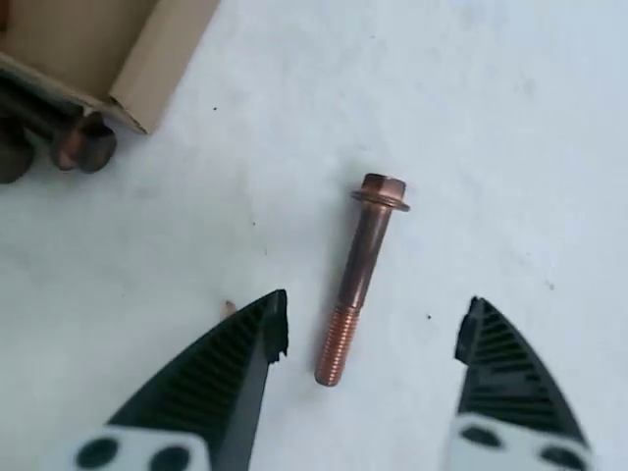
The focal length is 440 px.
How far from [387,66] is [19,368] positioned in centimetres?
16.1

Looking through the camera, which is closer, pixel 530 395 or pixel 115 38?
pixel 530 395

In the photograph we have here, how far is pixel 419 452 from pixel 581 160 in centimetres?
12.8

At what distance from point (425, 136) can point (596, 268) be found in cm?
8.7

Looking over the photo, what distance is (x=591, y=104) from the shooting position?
0.173m

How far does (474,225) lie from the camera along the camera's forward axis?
0.168 metres

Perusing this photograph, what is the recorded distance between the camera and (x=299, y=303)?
15.8 cm

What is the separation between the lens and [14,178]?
139mm

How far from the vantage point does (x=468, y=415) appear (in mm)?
81

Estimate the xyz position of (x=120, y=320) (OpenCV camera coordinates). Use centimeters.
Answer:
(-6.8, 2.8, 14.8)

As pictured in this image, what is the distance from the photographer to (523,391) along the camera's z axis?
90mm

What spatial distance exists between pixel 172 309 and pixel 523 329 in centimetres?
13.1

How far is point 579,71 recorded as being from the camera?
0.171m

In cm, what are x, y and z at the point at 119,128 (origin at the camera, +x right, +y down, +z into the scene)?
(-6.8, -3.6, 14.6)

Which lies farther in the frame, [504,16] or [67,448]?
[504,16]

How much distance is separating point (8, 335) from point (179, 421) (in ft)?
0.317

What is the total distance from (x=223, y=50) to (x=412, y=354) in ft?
0.418

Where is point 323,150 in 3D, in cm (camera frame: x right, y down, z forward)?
(-0.1, -3.0, 15.8)

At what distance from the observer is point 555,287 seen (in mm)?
174

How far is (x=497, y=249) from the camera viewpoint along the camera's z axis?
17.0cm
